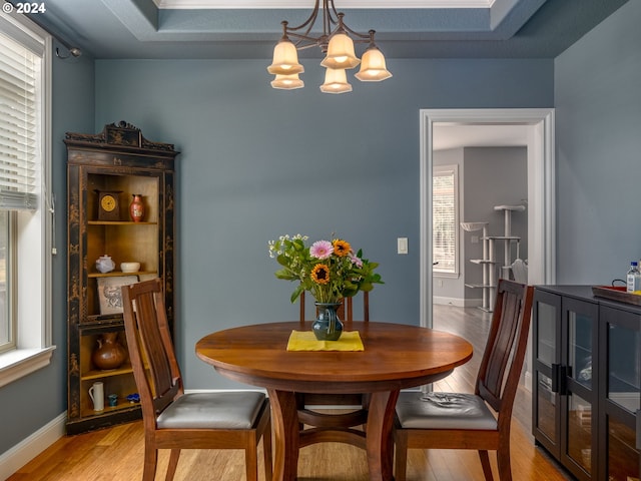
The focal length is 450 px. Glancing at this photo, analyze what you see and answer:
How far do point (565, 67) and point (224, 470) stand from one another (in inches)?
131

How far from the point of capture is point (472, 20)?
9.07 ft

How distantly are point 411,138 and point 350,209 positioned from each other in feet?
2.22

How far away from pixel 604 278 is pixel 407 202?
1307 mm

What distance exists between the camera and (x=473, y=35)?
9.25 feet

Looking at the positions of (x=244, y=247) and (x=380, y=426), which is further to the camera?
(x=244, y=247)

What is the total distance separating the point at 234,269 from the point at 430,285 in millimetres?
1415

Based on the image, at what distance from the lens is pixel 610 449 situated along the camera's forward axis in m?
1.89

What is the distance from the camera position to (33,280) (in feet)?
8.49

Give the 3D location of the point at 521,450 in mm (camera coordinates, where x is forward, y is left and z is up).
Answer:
(2551, -1135, -1186)

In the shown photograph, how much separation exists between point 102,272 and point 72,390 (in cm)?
74

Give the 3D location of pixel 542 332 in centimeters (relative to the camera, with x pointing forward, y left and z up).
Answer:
(250, -123, -51)

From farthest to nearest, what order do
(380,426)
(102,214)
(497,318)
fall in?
(102,214) > (497,318) > (380,426)

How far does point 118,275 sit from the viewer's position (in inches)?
116

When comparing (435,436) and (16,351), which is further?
(16,351)

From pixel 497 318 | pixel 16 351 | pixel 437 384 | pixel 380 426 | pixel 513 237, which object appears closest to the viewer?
pixel 380 426

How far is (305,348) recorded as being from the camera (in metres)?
1.79

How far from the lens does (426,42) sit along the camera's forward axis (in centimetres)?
295

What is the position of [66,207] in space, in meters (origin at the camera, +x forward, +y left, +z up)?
(2.80, 1.57, 0.20)

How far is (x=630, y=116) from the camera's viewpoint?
2.45 m

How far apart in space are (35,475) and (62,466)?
123 mm

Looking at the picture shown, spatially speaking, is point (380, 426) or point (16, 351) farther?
point (16, 351)

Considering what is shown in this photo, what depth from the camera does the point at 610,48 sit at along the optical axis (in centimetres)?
262
